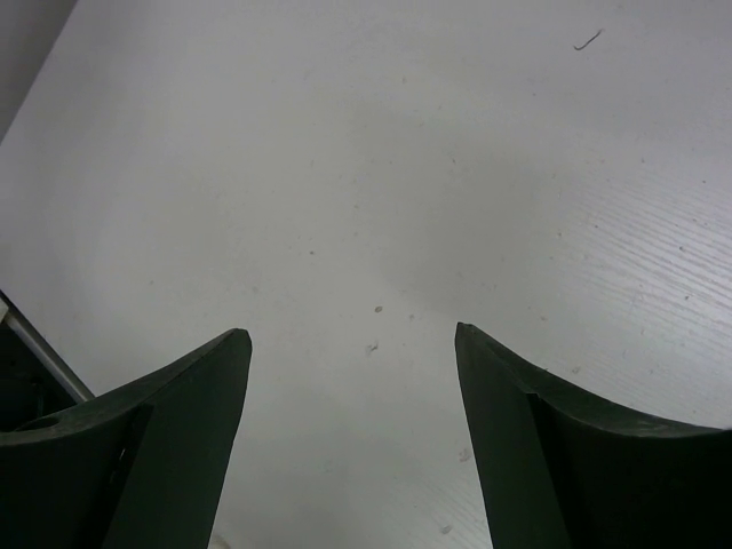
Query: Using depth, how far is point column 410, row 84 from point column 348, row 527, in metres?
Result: 0.313 m.
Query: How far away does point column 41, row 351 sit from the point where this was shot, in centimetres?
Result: 43.6 cm.
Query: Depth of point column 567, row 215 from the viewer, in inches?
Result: 10.9 in.
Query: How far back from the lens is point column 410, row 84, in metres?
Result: 0.334 m.
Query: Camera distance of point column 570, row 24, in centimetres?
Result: 29.6 cm.
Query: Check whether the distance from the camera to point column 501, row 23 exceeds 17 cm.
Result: Yes.
